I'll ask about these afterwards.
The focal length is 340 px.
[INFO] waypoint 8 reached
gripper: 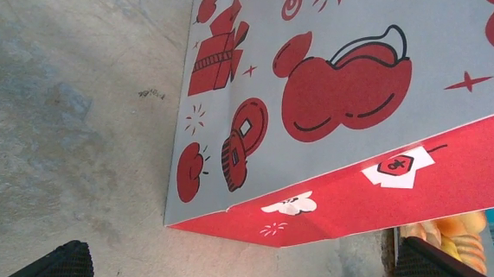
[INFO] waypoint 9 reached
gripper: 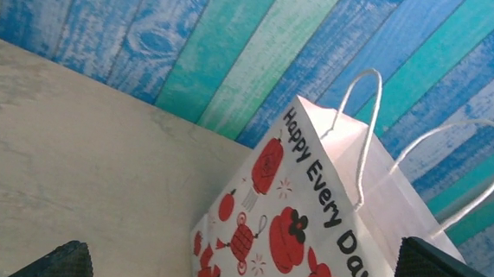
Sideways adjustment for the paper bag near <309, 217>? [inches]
About 2.2 in right, I think.
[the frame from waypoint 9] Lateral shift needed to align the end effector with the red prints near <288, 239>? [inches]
Estimate: 1.6 in right.
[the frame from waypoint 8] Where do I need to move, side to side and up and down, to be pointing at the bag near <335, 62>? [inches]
Shift it 1.6 in right and 1.4 in up.
